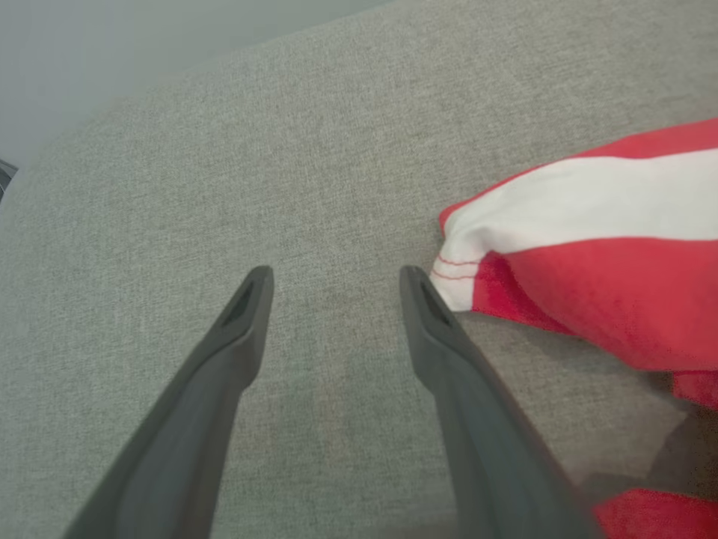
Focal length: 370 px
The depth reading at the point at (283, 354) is 15.3 centimeters.
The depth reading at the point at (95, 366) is 16.7 centimeters.
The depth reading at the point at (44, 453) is 16.2 centimeters.
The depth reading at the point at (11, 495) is 16.1 centimeters.
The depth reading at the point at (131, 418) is 15.7 centimeters.
